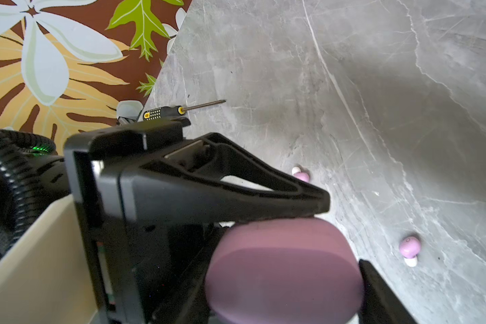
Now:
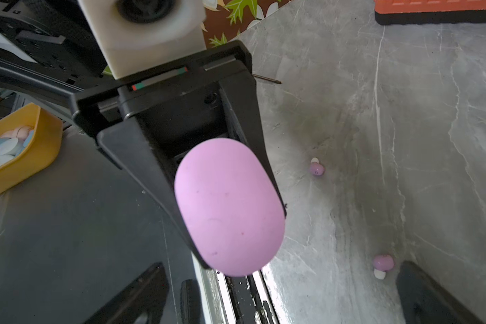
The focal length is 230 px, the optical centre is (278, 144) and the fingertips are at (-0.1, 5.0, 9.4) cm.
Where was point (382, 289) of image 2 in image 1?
[420, 273]
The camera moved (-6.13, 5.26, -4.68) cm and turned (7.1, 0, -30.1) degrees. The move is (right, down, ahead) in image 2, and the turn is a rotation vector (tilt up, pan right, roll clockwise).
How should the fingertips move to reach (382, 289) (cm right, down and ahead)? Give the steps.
In image 1: (420, 273)
Lens distortion: small
Corrected for the turn = (420, 273) rotated by (-7.1, 0, 30.1) degrees = (334, 374)
Parallax in y = 374 − 289 = 85 px
Pixels from centre = 374 − 144 = 230 px
Depth = (focal length × move down − pixels from centre × move ahead) / parallax = (230 × 5.26 − 230 × (-4.68)) / 85 = (1209.8 − (-1076.4)) / 85 = 2286.2 / 85 = 26.9 cm
Right of the camera ≈ 12.1 cm
Down from the camera ≈ 15.9 cm
Offset = (right, down, depth) − fingertips = (12.1, 15.9, 26.9) − (-0.1, 5.0, 9.4) = (12.2, 10.9, 17.5) cm
Is that point where the fingertips would close? no
